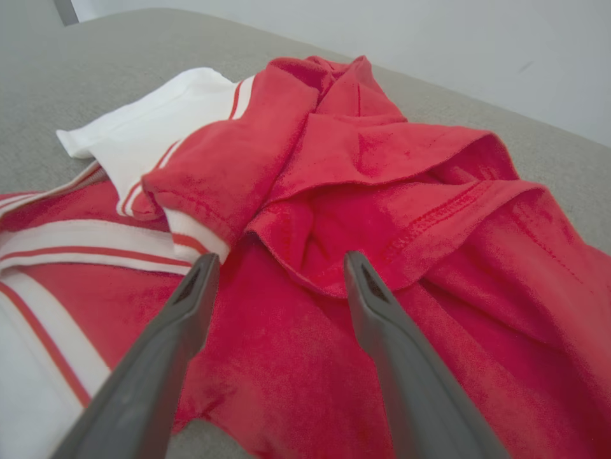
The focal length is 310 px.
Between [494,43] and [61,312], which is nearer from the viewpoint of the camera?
[61,312]

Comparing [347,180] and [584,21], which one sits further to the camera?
[584,21]

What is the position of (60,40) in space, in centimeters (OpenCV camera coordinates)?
(-25.1, -19.4, 31.6)

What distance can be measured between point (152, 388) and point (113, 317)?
8.7 centimetres

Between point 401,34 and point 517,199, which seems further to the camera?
point 401,34

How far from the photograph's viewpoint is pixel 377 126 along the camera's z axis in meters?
0.163

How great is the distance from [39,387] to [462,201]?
18.4 cm

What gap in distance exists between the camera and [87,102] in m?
0.236

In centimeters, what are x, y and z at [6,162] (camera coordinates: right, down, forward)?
(-19.7, -4.5, 19.6)

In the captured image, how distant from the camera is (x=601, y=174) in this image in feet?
0.748

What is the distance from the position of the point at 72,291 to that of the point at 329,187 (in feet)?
0.417

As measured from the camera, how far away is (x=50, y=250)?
0.465ft

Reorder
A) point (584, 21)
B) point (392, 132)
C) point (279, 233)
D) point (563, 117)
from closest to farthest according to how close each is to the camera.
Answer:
point (279, 233), point (392, 132), point (584, 21), point (563, 117)

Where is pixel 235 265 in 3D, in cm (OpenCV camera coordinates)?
(-3.1, 1.6, 13.9)

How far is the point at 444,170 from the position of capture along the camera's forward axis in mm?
150

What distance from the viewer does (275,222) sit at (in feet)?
0.410

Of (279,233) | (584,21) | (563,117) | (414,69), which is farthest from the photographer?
(414,69)

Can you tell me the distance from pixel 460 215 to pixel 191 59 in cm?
27.7

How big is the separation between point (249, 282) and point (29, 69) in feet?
1.016

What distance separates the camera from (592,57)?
37.5 cm

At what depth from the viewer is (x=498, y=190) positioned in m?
0.128

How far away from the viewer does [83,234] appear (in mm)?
147

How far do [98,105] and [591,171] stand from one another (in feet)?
1.197
